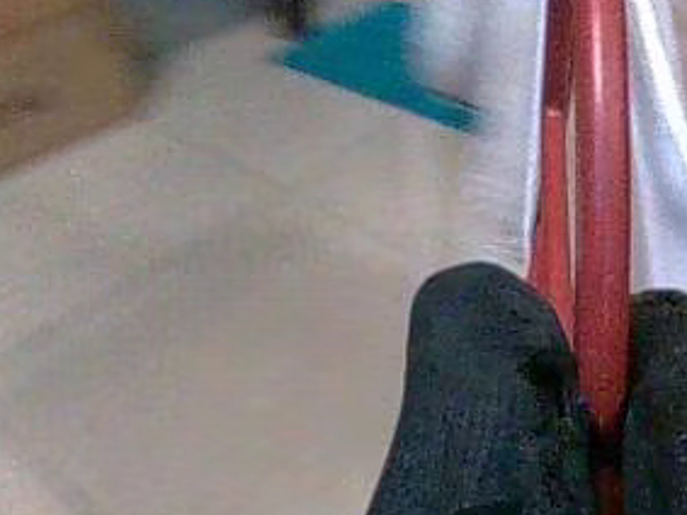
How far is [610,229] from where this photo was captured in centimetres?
8.5

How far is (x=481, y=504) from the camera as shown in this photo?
6.3 centimetres

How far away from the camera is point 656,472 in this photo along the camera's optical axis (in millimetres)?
68

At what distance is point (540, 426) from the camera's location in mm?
70

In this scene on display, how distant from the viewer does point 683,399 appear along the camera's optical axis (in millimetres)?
73

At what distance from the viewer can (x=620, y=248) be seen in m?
0.08

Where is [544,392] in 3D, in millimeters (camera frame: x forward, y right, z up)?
(74, 15, -10)

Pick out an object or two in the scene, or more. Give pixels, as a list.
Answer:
- thin red wire hanger (588,20)

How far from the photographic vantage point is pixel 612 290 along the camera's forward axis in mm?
82

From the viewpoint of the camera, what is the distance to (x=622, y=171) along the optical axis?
0.09 meters
